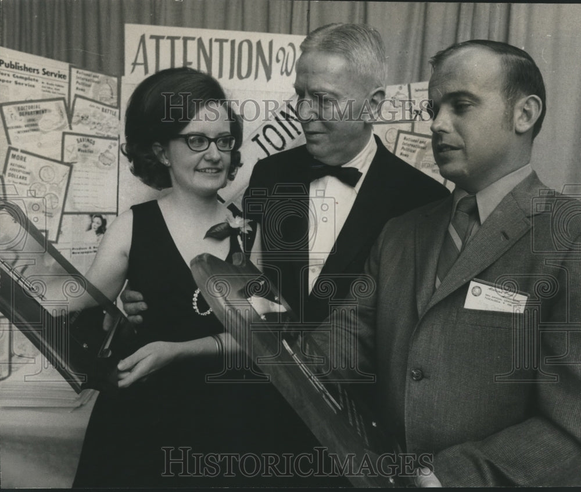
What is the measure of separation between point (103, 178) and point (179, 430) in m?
1.17

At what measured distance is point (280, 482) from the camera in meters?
2.67

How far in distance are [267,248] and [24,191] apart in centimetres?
113

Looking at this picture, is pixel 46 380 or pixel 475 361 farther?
pixel 46 380

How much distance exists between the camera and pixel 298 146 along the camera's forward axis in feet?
8.70

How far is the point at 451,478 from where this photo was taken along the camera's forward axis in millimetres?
2223

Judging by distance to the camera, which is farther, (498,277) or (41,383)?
(41,383)

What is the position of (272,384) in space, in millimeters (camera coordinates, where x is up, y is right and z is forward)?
(-606, -78, 2617)

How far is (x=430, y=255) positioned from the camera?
2.41m

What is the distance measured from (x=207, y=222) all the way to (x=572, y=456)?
67.6 inches

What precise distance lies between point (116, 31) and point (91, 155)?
0.56 metres

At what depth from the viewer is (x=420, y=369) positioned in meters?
2.28

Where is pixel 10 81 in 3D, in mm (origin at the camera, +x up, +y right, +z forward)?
(736, -1255, 2674)

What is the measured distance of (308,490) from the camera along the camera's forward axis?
2666mm

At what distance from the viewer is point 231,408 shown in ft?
8.67

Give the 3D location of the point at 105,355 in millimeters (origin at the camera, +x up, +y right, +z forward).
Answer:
(-487, -821, 2650)

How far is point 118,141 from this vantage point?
266cm

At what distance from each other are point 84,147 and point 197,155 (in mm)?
515

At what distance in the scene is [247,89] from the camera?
2633mm

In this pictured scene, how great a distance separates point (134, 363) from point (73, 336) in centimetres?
30
